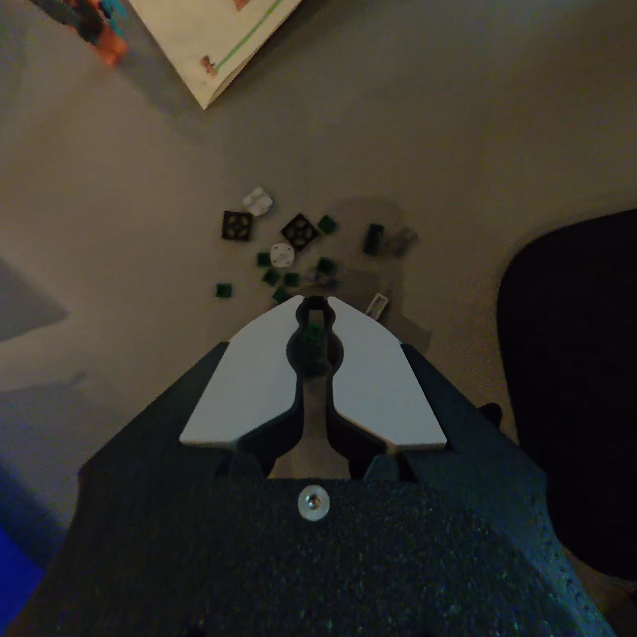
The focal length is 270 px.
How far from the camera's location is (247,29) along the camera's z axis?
14.6 cm

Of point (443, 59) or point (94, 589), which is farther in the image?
point (443, 59)

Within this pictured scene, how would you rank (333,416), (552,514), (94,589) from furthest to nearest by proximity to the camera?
(552,514)
(333,416)
(94,589)

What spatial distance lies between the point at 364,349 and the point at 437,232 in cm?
9.8

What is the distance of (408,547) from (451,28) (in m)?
0.230

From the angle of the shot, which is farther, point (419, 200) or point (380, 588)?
point (419, 200)

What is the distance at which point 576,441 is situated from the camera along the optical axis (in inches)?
5.23

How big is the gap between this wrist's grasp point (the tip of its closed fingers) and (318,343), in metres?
0.027

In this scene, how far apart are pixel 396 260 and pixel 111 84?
0.201 m

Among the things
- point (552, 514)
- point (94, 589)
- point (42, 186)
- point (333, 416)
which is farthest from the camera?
point (42, 186)

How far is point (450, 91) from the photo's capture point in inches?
5.84

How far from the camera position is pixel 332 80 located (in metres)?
0.153

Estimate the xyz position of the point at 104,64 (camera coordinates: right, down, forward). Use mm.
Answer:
(-129, -153, 161)

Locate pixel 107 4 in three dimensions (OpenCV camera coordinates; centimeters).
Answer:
(-10.8, -16.1, 13.7)

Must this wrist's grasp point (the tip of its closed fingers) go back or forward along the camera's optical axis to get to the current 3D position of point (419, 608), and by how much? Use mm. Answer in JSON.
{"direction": "back", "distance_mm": 106}

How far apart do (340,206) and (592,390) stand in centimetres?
15.9

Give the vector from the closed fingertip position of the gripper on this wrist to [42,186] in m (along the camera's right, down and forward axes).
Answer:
(-0.171, -0.073, 0.022)

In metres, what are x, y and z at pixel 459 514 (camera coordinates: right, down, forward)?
(0.025, 0.035, 0.048)

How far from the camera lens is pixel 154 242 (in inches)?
6.41

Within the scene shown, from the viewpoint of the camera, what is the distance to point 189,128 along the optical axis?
0.523 ft

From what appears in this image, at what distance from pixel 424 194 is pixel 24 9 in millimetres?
268

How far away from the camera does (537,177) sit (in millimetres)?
147

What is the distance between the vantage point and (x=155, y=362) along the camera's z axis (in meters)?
0.165

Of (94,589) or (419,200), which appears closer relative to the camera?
(94,589)

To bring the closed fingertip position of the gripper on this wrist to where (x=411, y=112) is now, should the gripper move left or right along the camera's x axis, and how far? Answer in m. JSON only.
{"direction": "right", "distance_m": 0.053}

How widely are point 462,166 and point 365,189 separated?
0.180 feet

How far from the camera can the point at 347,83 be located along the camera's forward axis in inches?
6.00
